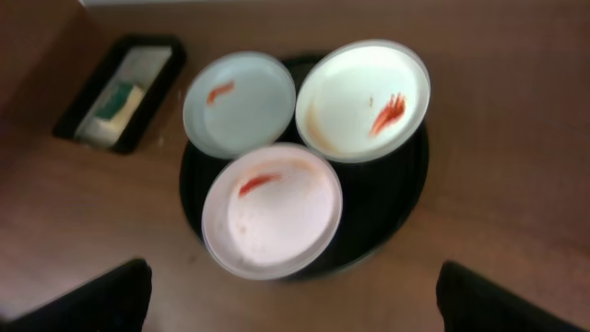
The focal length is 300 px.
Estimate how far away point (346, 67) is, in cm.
46.1
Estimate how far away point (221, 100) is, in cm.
51.2
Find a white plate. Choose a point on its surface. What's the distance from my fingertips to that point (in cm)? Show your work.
Where the fingertips would meet: pixel (291, 275), depth: about 9.5 cm
White plate: pixel (272, 211), depth: about 40.6 cm
Ahead = object depth - fingertip depth = 40.6 - 9.5 = 31.1 cm
Right of the fingertips: about -2.7 cm
Down from the fingertips: about 2.8 cm
Distance = sqrt(ahead^2 + right^2 + down^2) = sqrt(31.1^2 + (-2.7)^2 + 2.8^2) = 31.3 cm
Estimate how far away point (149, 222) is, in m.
0.471
